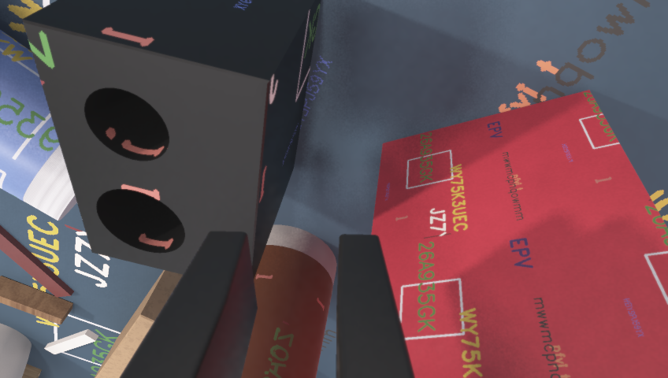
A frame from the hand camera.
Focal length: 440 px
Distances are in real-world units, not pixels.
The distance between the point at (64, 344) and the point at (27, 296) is 3.0 inches.
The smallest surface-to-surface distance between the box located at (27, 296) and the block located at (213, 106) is 8.1 inches.
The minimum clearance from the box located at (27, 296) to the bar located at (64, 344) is 1.2 inches.
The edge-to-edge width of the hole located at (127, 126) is 0.9 inches.
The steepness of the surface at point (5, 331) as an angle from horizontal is 69°.
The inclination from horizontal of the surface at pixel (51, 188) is 18°.
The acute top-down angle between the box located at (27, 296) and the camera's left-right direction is 27°.
